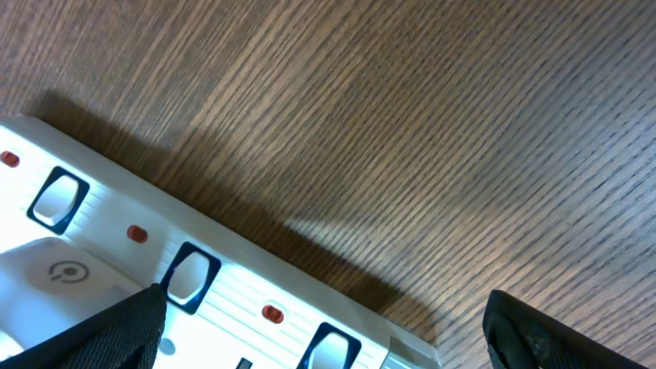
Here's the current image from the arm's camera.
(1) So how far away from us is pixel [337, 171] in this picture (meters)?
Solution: Approx. 0.120m
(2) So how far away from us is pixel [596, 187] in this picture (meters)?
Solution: Approx. 0.106m
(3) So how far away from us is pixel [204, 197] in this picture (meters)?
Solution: Approx. 0.131m
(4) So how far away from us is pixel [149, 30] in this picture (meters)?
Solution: Approx. 0.121m
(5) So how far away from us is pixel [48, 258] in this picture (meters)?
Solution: Approx. 0.094m
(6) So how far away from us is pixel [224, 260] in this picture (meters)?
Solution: Approx. 0.113m
